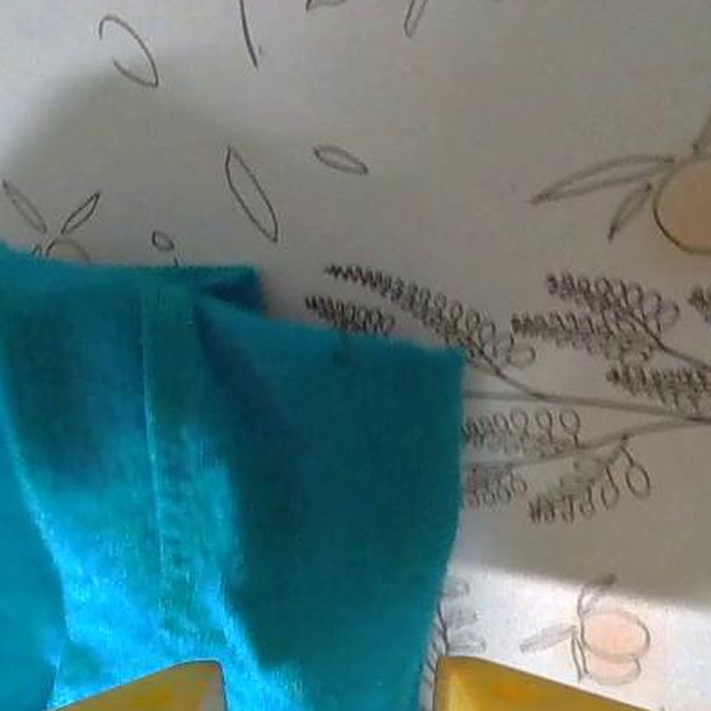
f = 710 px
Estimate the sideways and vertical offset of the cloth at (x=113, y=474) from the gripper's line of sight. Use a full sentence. In the wrist camera view, aligning the jaws with the cloth at (x=113, y=474) takes a move of 3.2 cm left and 2.0 cm up.
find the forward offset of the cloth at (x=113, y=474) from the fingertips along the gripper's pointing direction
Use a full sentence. Along the tool axis, the cloth at (x=113, y=474) sits beyond the tool tip by 2.3 cm.
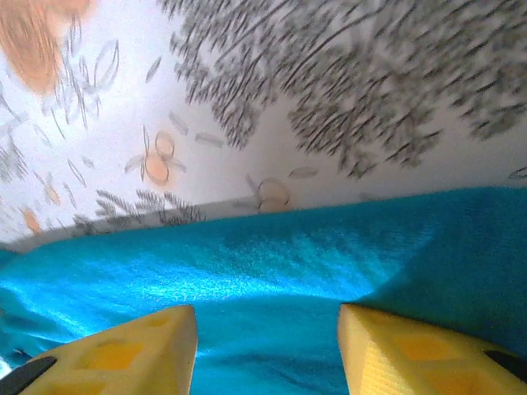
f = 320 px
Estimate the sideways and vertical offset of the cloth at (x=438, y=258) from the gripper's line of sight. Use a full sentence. In the wrist camera view, aligning the jaws with the cloth at (x=438, y=258) takes a move of 3.6 cm right and 3.0 cm up.
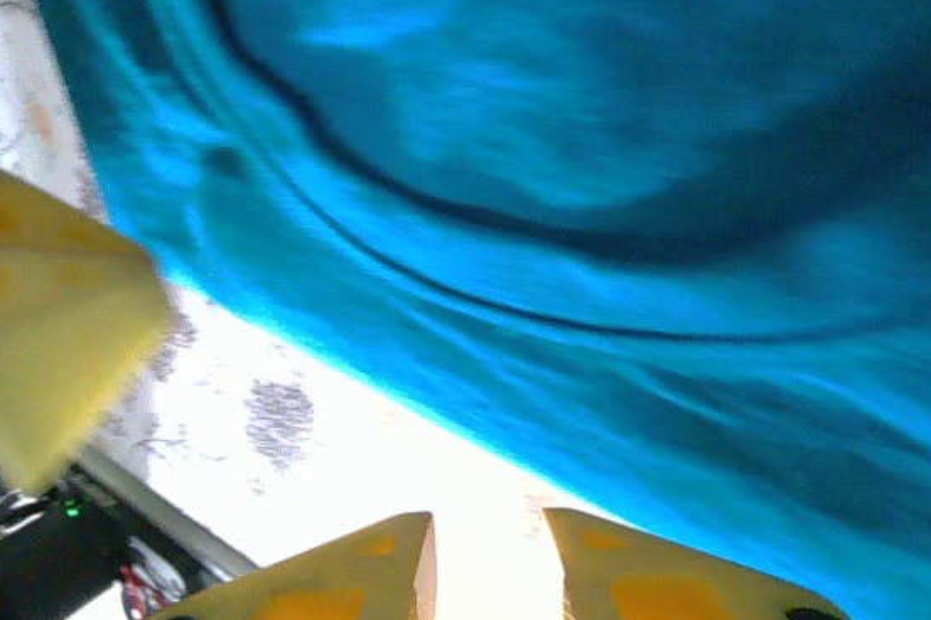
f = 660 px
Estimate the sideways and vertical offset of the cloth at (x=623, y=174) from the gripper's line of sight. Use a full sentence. In the wrist camera view, aligning the jaws with the cloth at (x=623, y=174) takes a move of 1.7 cm right and 4.9 cm up.
